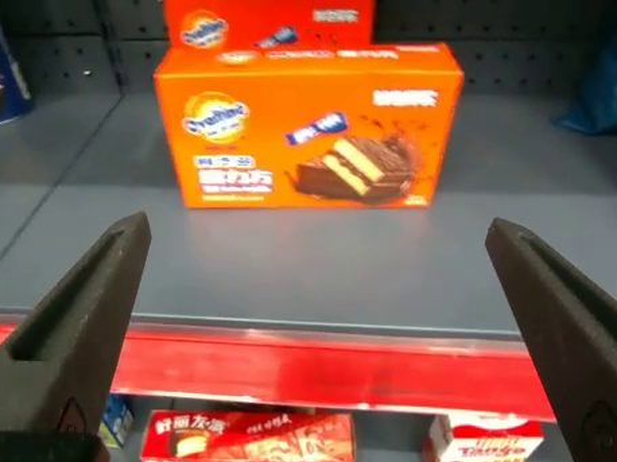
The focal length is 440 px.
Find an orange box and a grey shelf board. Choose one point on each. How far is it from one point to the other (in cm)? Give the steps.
Orange box: at (309, 128), depth ≈ 26.1 cm
Grey shelf board: at (368, 271), depth ≈ 26.1 cm
Difference across the image ≈ 9.2 cm
Depth difference = 26.1 - 26.1 = 0.0 cm
Total distance = √(difference across the image² + depth difference²) = √(9.2² + 0.0²) = 9.2 cm
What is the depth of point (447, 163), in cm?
33.7
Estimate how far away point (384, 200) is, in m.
0.295
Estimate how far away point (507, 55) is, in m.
0.392
